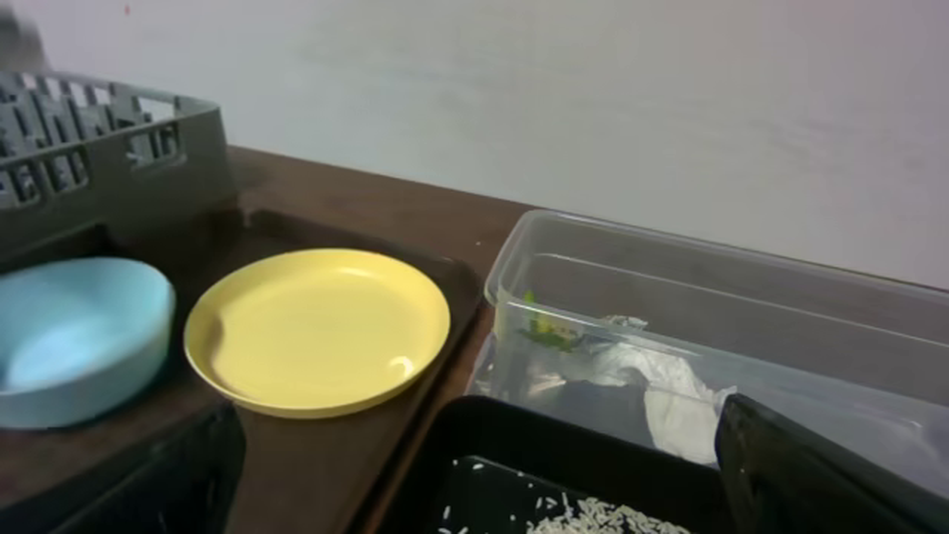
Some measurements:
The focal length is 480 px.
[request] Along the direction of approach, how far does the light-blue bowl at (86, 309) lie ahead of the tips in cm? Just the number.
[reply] 24.5
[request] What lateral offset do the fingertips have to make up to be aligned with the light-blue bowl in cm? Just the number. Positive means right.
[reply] -29.7
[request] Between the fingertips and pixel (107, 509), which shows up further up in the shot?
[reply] the fingertips
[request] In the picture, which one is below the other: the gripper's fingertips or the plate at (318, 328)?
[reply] the gripper's fingertips
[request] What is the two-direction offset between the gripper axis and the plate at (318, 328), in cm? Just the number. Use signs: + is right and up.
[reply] [-11.8, -12.5]
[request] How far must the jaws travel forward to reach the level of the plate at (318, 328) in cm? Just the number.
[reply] 24.1
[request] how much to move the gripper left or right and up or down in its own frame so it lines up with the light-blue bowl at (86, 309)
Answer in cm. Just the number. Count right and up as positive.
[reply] [-29.7, -11.2]
